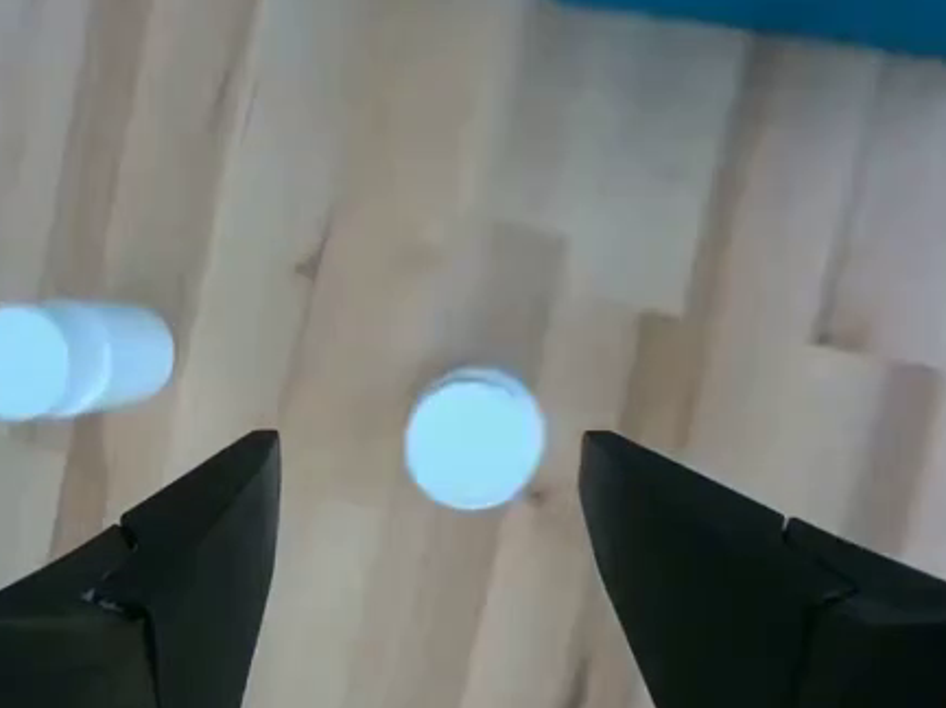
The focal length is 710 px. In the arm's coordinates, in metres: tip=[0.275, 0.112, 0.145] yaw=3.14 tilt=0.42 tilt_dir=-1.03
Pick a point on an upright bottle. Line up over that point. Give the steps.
Upright bottle: at (473, 440)
Going straight down, the gripper lands at: (490, 414)
Offset right in the picture ≈ -0.005 m
Offset up in the picture ≈ -0.007 m
Picture right, in the arm's axes = (cos(yaw), sin(yaw)) = (cos(3.14), sin(3.14)) = (-1.000, 0.002)
Picture up, in the arm's axes = (-sin(yaw), cos(yaw)) = (-0.002, -1.000)
Move = offset right × picture right + offset up × picture up = -0.005 × (-1.000, 0.002) + (-0.007) × (-0.002, -1.000) = (0.005, 0.007) m
Goal = tip + move = (0.275, 0.112) + (0.005, 0.007) = (0.280, 0.119) m
Length of the move = √(0.005² + 0.007²) = 0.009 m
Lined up before moving (within 0.02 m)? 0.009 < 0.02, so yes
